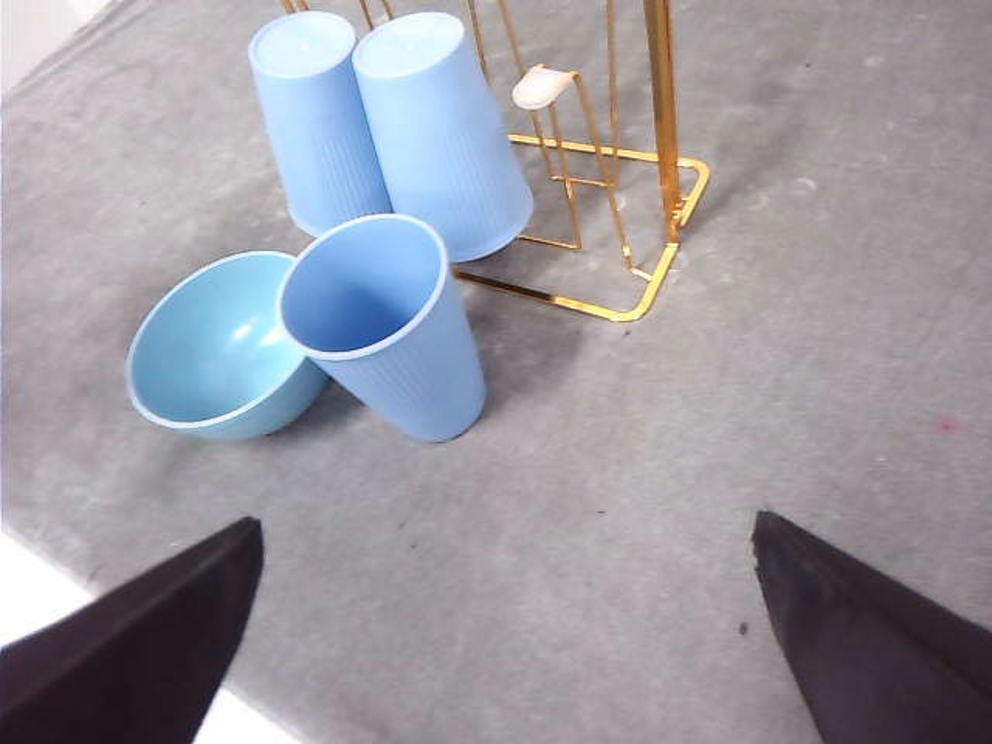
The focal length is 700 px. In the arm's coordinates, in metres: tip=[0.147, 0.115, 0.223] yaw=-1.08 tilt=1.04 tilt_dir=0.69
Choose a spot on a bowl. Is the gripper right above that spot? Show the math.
Bowl: pixel (214, 368)
Going straight down, the gripper lands at: (666, 740)
Error right in the picture ≈ -0.245 m
Error up in the picture ≈ 0.209 m
Picture right, in the arm's axes = (cos(yaw), sin(yaw)) = (cos(-1.08), sin(-1.08)) = (0.471, -0.882)
Picture up, in the arm's axes = (-sin(yaw), cos(yaw)) = (0.882, 0.471)
Move = error right * picture right + error up * picture up = -0.245 * (0.471, -0.882) + 0.209 * (0.882, 0.471) = (0.069, 0.315) m
Target = tip + move = (0.147, 0.115) + (0.069, 0.315) = (0.216, 0.430) m
Length of the move = sqrt(0.069^2 + 0.315^2) = 0.322 m
Lined up (within 0.02 m)? 0.322 >= 0.02, so no
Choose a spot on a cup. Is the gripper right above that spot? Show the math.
Cup: pixel (450, 166)
Going straight down, the gripper lands at: (666, 740)
Error right in the picture ≈ -0.063 m
Error up in the picture ≈ 0.246 m
Picture right, in the arm's axes = (cos(yaw), sin(yaw)) = (cos(-1.08), sin(-1.08)) = (0.471, -0.882)
Picture up, in the arm's axes = (-sin(yaw), cos(yaw)) = (0.882, 0.471)
Move = error right * picture right + error up * picture up = -0.063 * (0.471, -0.882) + 0.246 * (0.882, 0.471) = (0.187, 0.171) m
Target = tip + move = (0.147, 0.115) + (0.187, 0.171) = (0.334, 0.286) m
Length of the move = sqrt(0.187^2 + 0.171^2) = 0.253 m
Lined up (within 0.02 m)? 0.253 >= 0.02, so no
